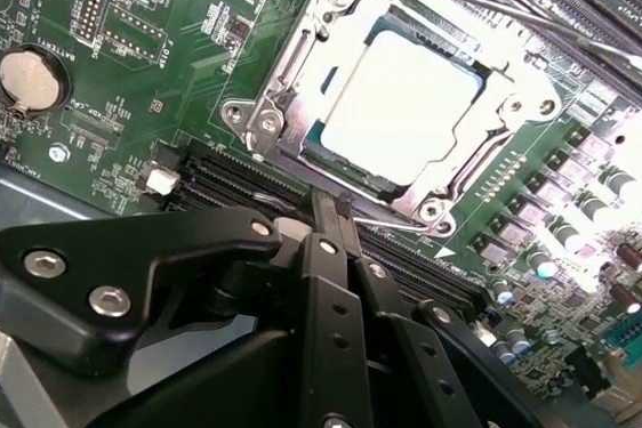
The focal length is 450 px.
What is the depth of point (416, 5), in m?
0.14
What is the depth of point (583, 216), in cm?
17.7
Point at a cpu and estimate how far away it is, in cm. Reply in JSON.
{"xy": [402, 101], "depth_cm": 14.8}
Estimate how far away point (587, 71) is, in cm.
14.9
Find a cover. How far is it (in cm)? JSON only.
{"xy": [299, 77], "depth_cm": 14.8}
